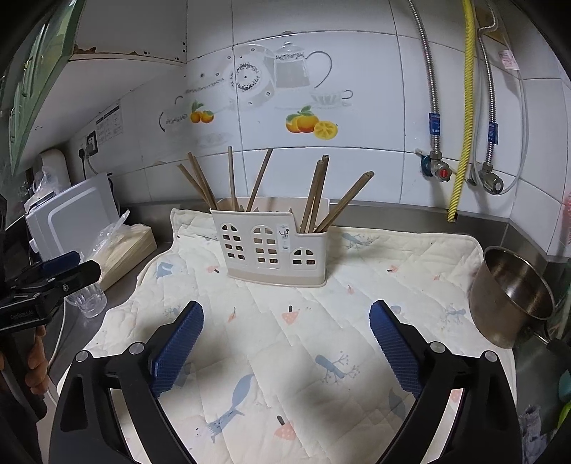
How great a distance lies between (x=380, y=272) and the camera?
1.294 feet

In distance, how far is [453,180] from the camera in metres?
0.340

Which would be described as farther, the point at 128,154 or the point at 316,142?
the point at 128,154

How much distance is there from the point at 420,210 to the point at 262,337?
0.370 meters

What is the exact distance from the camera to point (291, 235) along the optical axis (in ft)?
1.092

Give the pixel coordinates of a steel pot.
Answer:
(510, 296)

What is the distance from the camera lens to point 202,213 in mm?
480

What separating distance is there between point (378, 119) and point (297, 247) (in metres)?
0.281

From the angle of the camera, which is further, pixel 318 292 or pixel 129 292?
pixel 129 292

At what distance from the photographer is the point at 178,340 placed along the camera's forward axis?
0.274 feet

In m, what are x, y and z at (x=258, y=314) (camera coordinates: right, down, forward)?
(-0.041, 0.113, 0.331)

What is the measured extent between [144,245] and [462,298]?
747mm

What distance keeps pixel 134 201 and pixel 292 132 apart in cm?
55.6

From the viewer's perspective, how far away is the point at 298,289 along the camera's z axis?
0.377m

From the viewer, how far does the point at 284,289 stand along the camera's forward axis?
1.245ft

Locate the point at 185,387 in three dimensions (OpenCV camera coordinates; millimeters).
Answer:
(-128, 186, 216)

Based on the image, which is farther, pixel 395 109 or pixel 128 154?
pixel 128 154

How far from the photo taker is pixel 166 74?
1.181ft
